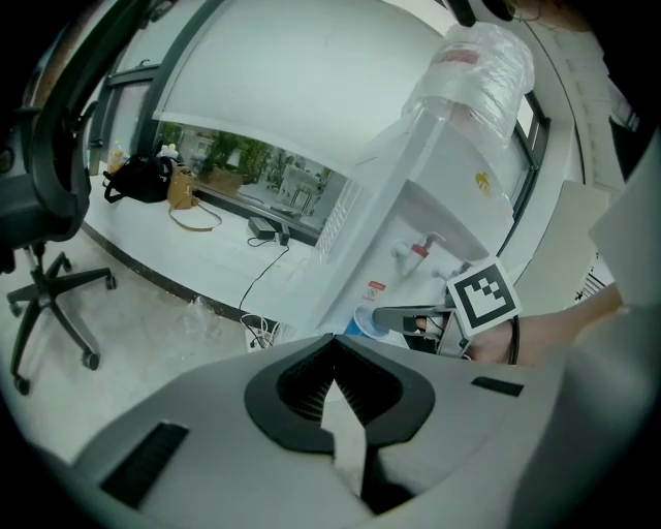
Prompt: How far does pixel x=425, y=222 sit from pixel x=210, y=316 (mm)? No need to be exact.
Response: 837 mm

Prompt: From where the camera sits, does pixel x=210, y=316 lie nearer than pixel x=425, y=222?
Response: No

Prompt: What is the distance between the camera and pixel x=228, y=284 (mm)? No need to be exact.
Response: 553 mm

Prompt: Guess how far pixel x=455, y=194 is from the lens. (in mm) No need to be exact.
Response: 173 mm

